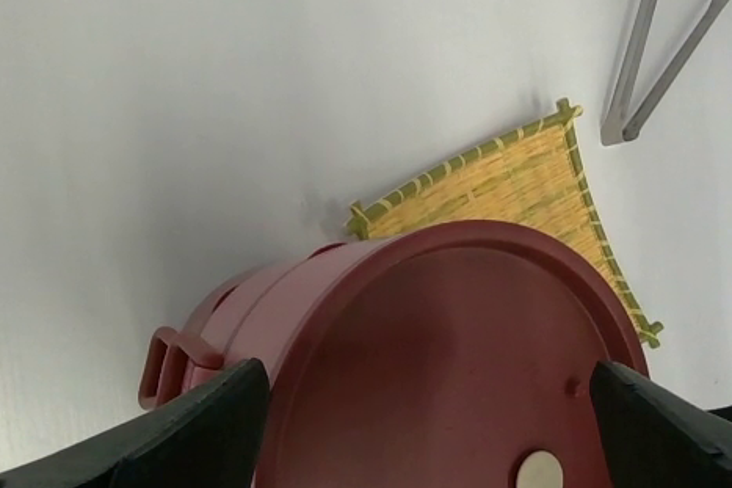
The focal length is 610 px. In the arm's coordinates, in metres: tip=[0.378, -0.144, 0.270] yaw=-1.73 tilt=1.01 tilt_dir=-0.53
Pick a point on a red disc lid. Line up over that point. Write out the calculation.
Red disc lid: at (436, 371)
Spot straight below the gripper: (376, 367)
Error right in the picture ~ 0.021 m
Error up in the picture ~ -0.002 m
Picture right, in the arm's axes = (cos(yaw), sin(yaw)) = (cos(-1.73), sin(-1.73)) = (-0.159, -0.987)
Picture up, in the arm's axes = (-sin(yaw), cos(yaw)) = (0.987, -0.159)
Move = error right * picture right + error up * picture up = 0.021 * (-0.159, -0.987) + (-0.002) * (0.987, -0.159) = (-0.005, -0.020) m
Goal = tip + move = (0.378, -0.144) + (-0.005, -0.020) = (0.373, -0.164) m
Distance to move = sqrt((-0.005)**2 + (-0.020)**2) = 0.021 m
Lined up already (within 0.02 m)? 0.021 >= 0.02, so no
